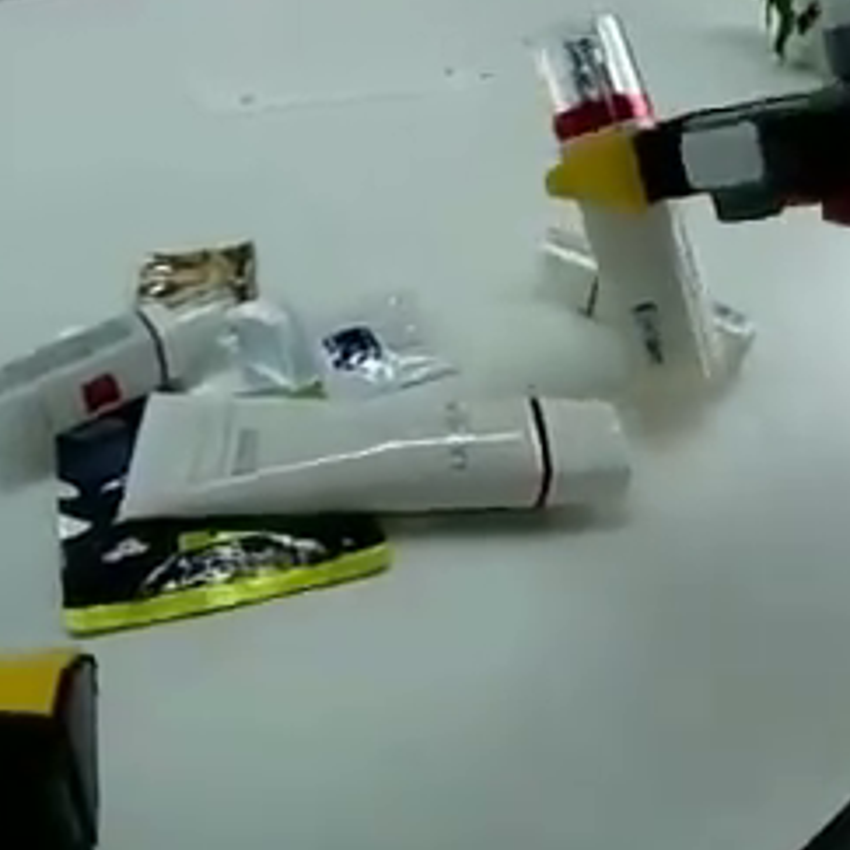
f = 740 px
After a left-right flip of the picture, where would the long white tube sit relative to the gold sachet seen at [197, 274]: left or right?
=> Left
Viewed from the camera, which direction does the gold sachet seen at [197, 274] move if it trades places with the long white tube: left or right?
=> Right
If this photo were flipped vertically, which side would the black-and-yellow sachet seen at [208, 561] be on, left or right?
=> Left
Treated as a south-up map, would the long white tube lie to the north of the gold sachet seen at [197, 274]?
=> Yes
